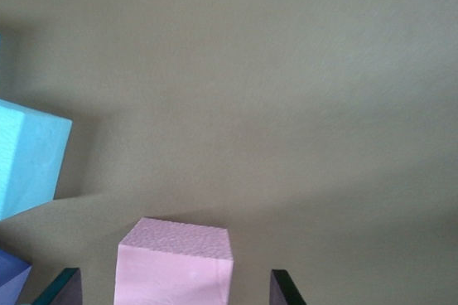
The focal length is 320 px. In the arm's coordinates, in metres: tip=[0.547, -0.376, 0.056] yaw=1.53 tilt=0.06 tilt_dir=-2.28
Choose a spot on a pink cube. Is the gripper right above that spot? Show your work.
Pink cube: at (170, 292)
Spot straight below the gripper: (176, 283)
Offset right in the picture ≈ -0.004 m
Offset up in the picture ≈ -0.005 m
Picture right, in the arm's axes = (cos(yaw), sin(yaw)) = (cos(1.53), sin(1.53)) = (0.041, 0.999)
Picture up, in the arm's axes = (-sin(yaw), cos(yaw)) = (-0.999, 0.041)
Move = offset right × picture right + offset up × picture up = -0.004 × (0.041, 0.999) + (-0.005) × (-0.999, 0.041) = (0.005, -0.004) m
Target = tip + move = (0.547, -0.376) + (0.005, -0.004) = (0.552, -0.380) m
Length of the move = √(0.005² + (-0.004)²) = 0.006 m
Lined up (within 0.02 m)? 0.006 < 0.02, so yes
